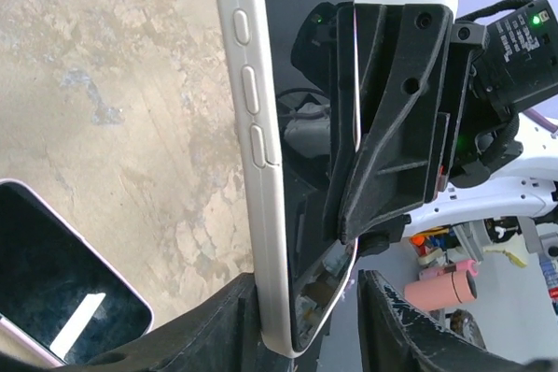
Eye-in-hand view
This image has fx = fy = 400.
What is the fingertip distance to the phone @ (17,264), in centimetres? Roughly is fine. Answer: 23 cm
